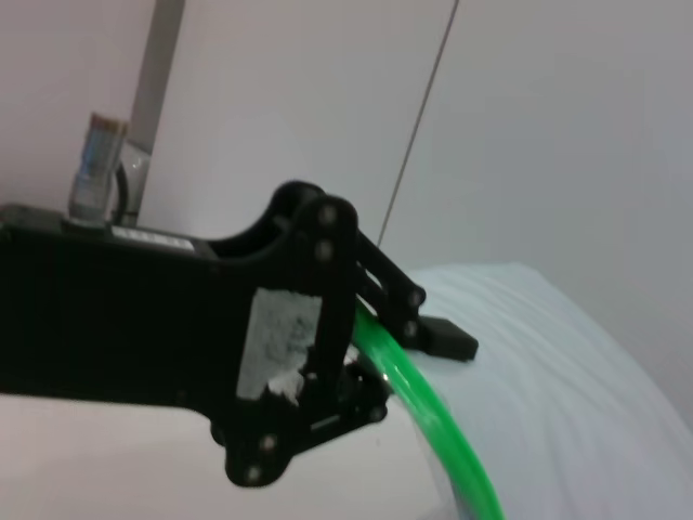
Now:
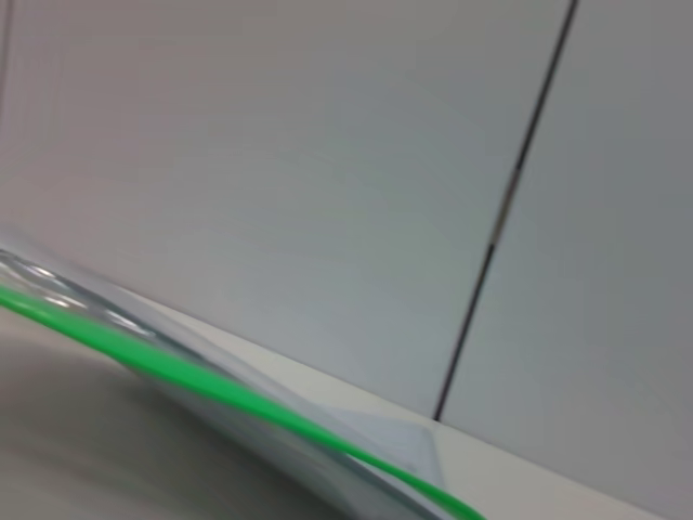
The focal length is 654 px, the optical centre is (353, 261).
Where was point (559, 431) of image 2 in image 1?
out of view
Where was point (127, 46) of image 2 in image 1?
[520, 203]
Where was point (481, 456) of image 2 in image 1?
out of view
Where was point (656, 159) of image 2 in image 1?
out of view
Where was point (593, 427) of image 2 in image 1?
out of view
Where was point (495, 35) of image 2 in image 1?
out of view
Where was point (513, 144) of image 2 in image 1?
out of view
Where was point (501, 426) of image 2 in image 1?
out of view
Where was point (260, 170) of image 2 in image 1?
[651, 346]
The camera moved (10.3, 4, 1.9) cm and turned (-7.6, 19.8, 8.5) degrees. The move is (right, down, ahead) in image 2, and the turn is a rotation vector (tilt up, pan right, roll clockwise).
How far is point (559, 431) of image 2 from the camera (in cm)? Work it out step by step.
Match in image 1: out of view, so can't triangulate
Depth by eye ~ 41.2 cm
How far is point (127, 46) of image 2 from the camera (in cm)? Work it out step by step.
Match in image 1: (520, 203)
Lens distortion: small
Without the rotation = (520, 203) rotated by (7.6, -19.8, -8.5) degrees = (275, 109)
Disparity in x = 275 - 127 = 148 px
Pixels from centre = 275 - 353 = -78 px
Depth = (focal length * move right - pixels from centre * move ahead) / disparity = (654 * 10.3 - (-78) * 1.9) / 148 = (6736.2 - (-148.2)) / 148 = 6884.4 / 148 = 46.5 cm
